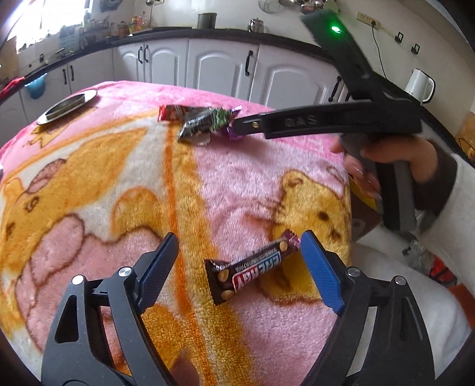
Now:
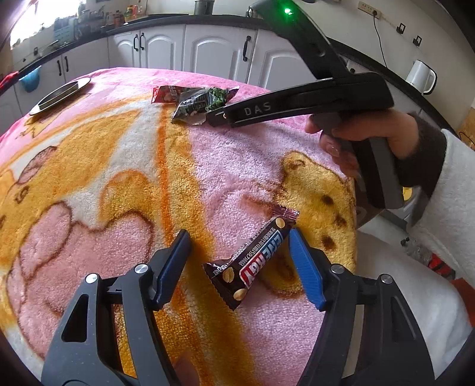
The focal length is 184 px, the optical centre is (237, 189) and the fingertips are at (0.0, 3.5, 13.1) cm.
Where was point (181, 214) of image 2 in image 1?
[188, 229]
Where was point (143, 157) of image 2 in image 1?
[152, 175]
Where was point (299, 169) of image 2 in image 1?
[297, 187]
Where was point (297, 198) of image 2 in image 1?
[295, 214]
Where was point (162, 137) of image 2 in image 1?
[169, 156]
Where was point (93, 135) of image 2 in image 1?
[103, 151]
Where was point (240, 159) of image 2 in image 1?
[242, 178]
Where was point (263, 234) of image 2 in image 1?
[264, 251]
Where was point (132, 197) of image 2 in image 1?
[142, 213]
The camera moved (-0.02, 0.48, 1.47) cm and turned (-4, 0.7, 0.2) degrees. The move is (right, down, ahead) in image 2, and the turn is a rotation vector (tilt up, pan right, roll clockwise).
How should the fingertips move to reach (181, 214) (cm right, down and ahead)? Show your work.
Match in image 1: (188, 229)
Lens distortion: small
Without the rotation = (188, 229) rotated by (4, -0.7, -0.2) degrees = (186, 216)
Disparity in x = 186 - 181 = 5 px, too small to triangulate
Depth: about 13.1 cm
Right of the camera: about -4.1 cm
Down from the camera: about 1.9 cm
Offset = (right, down, depth) - fingertips = (-4.1, 1.9, 13.1) - (0.0, 3.5, 13.1) = (-4.1, -1.6, 0.0) cm
Would closing now pinch that exact spot? maybe
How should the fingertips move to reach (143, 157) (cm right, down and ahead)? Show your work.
Match in image 1: (152, 175)
Lens distortion: too large to triangulate
Depth: about 16.1 cm
Right of the camera: about -9.2 cm
Down from the camera: about -3.1 cm
Offset = (right, down, depth) - fingertips = (-9.2, -3.1, 16.1) - (0.0, 3.5, 13.1) = (-9.2, -6.6, 3.0) cm
Would closing now pinch that exact spot? no
